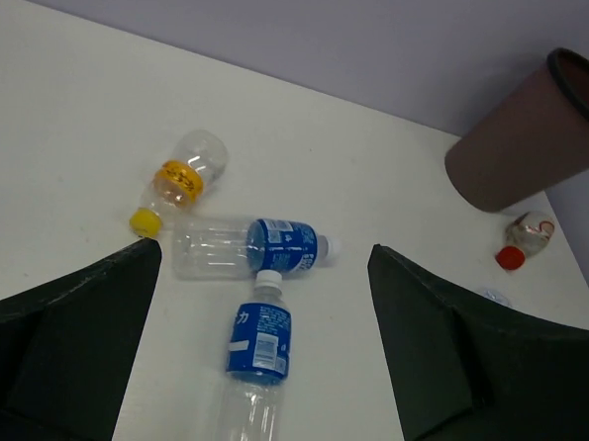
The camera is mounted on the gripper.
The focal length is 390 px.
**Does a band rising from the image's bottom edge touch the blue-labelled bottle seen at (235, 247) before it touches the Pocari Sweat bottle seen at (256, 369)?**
no

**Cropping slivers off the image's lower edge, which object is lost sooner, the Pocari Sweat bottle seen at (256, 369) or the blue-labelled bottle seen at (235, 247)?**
the Pocari Sweat bottle

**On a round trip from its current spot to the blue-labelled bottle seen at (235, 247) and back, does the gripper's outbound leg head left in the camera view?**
yes

